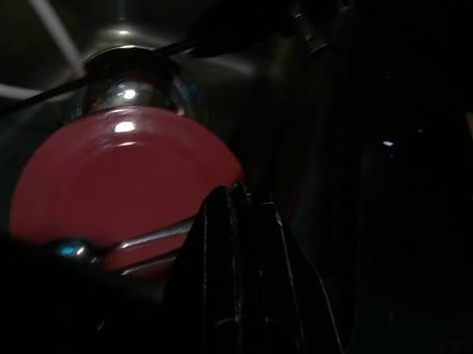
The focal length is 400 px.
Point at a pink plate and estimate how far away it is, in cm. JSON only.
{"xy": [121, 175], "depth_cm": 38.3}
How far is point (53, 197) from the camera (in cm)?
35.2
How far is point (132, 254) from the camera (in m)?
0.331
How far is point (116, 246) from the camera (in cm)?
33.5
